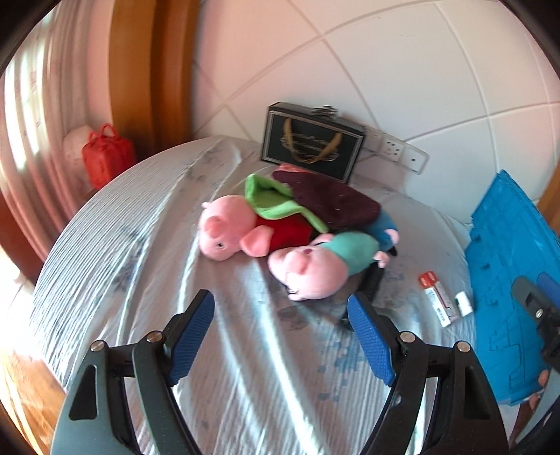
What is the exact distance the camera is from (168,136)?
680mm

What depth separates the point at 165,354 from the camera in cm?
6.3

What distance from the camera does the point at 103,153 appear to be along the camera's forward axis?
0.525m

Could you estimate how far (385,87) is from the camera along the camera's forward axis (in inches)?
17.81

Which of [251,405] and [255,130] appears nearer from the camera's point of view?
[251,405]

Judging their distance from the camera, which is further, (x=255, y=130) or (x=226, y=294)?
(x=255, y=130)

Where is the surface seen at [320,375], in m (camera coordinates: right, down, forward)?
(0.058, 0.192, 0.249)

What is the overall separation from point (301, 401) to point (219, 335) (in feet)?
0.477

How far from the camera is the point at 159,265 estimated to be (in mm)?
328

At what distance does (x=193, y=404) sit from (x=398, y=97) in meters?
0.811

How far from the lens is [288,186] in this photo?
349 millimetres

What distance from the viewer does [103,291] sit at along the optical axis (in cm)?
26.8

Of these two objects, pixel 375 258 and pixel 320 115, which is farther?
pixel 320 115

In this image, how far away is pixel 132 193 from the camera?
0.446m

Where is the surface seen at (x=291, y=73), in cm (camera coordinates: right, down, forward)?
(4.0, -48.9, 50.8)

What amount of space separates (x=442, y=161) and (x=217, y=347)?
2.544 ft

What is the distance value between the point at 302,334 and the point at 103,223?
46.8cm

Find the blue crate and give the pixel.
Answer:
[507, 280]
